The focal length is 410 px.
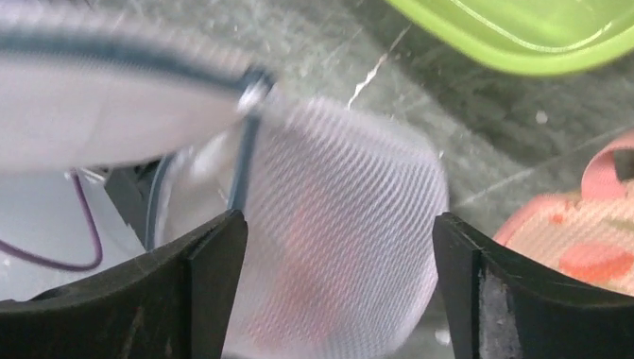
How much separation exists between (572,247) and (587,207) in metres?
0.020

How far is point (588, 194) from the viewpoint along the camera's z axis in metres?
0.192

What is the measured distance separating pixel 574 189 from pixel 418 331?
0.142 metres

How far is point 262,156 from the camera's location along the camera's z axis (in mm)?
171

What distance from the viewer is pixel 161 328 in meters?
0.089

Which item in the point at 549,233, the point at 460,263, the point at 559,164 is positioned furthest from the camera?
the point at 559,164

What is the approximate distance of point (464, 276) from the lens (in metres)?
0.104

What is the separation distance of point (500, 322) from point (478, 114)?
215mm

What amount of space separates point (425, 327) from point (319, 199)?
15.2cm

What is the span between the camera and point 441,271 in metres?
0.132

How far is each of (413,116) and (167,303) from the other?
0.238m

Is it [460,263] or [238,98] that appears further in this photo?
[238,98]

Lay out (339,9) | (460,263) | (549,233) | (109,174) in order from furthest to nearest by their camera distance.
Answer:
(109,174), (339,9), (549,233), (460,263)

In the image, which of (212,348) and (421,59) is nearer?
(212,348)

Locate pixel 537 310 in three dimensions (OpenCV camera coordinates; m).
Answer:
(0.035, 0.021, 0.062)

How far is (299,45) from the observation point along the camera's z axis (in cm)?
35.4

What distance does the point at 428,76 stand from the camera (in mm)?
288

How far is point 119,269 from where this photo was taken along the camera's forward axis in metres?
0.096

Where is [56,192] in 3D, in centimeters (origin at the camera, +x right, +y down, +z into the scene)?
(-33.0, 1.6, 55.0)

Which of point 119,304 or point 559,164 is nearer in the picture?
point 119,304

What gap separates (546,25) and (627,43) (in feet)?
0.312

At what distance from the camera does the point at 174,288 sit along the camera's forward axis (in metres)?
0.094

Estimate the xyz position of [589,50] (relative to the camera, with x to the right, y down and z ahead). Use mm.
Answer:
(118, -56, 165)
